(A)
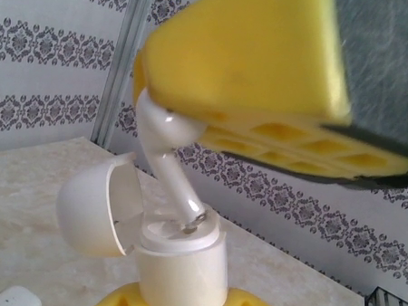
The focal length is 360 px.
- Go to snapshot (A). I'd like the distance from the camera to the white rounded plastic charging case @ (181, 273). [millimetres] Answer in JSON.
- {"result_mm": 72}
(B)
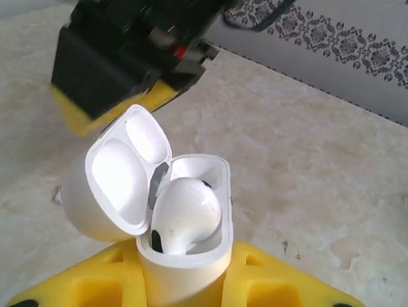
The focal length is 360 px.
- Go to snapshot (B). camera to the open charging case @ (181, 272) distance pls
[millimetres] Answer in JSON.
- {"result_mm": 72}
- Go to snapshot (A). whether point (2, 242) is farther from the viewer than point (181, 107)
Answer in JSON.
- {"result": true}
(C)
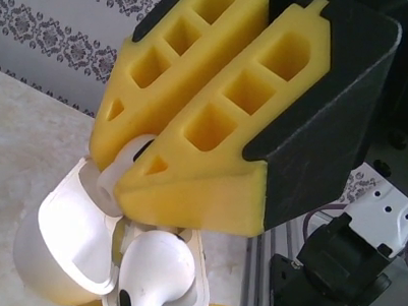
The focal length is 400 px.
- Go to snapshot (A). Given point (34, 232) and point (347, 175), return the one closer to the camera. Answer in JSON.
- {"result": "point (347, 175)"}
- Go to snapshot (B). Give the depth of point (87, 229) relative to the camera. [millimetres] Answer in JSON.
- {"result_mm": 73}
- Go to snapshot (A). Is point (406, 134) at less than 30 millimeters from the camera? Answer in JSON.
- {"result": false}
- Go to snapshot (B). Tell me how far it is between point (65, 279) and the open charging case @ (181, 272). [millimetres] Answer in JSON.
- {"result_mm": 23}
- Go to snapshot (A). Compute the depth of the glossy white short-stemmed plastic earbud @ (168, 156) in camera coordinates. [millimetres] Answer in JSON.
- {"result_mm": 80}
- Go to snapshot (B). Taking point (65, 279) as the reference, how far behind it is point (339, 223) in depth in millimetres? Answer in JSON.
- {"result_mm": 339}
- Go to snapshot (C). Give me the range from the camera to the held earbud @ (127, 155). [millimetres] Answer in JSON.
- {"result_mm": 104}
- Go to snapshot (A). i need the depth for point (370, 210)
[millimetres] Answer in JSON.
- {"result_mm": 715}
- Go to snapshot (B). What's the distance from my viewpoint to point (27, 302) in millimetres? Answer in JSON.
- {"result_mm": 61}
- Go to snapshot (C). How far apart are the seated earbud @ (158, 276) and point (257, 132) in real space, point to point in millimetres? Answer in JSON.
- {"result_mm": 37}
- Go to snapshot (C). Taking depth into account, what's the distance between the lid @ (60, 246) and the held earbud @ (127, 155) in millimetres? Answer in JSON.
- {"result_mm": 39}
